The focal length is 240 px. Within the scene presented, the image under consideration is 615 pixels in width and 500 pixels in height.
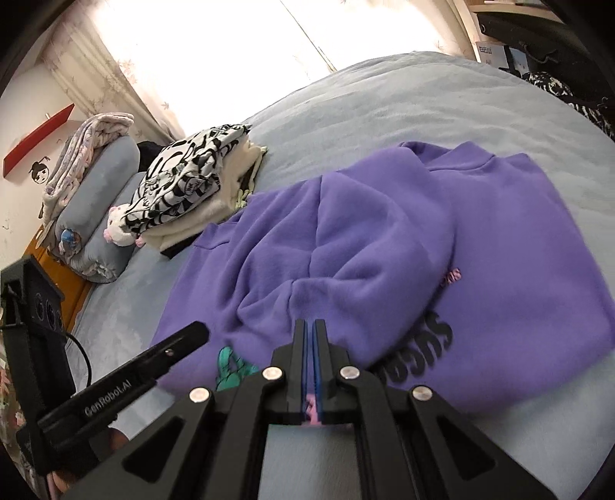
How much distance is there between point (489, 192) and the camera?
0.18 meters

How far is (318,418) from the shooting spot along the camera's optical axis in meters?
0.07

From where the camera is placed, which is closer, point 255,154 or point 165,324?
point 165,324

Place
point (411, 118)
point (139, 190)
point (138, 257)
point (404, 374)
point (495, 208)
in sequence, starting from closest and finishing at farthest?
point (404, 374) → point (495, 208) → point (411, 118) → point (139, 190) → point (138, 257)

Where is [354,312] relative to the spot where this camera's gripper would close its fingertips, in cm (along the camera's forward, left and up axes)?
(0.8, -2.6, 0.8)

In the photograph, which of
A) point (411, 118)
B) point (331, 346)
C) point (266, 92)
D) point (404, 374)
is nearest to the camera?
point (331, 346)

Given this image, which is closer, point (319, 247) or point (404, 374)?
point (404, 374)

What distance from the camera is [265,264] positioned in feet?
0.71

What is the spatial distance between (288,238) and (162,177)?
0.40 meters

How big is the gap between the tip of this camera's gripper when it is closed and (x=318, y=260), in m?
0.08

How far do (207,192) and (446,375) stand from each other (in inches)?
17.14

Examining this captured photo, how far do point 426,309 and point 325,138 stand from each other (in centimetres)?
41.9

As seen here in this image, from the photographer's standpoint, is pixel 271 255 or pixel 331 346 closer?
pixel 331 346

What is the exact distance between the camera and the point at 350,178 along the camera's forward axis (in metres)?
0.24

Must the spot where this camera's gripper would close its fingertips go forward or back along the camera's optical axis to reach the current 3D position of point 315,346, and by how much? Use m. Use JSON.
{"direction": "back", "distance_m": 0.029}

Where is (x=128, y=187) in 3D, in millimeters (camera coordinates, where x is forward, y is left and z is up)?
(808, 822, 354)

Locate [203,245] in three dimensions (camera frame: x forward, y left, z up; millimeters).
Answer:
(367, 176, 31)

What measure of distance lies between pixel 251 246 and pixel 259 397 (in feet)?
0.67

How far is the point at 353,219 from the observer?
197 millimetres

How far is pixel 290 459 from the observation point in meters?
0.14

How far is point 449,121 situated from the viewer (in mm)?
293

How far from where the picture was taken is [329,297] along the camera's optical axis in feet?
0.49

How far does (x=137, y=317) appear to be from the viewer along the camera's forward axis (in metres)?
0.41

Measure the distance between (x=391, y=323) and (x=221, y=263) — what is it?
0.24 meters

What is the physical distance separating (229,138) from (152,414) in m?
0.50

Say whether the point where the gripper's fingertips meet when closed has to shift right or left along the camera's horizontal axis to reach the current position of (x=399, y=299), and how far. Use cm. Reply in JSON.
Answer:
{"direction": "right", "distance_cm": 5.3}

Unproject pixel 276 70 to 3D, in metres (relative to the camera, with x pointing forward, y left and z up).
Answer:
(0.940, 0.173, 1.040)
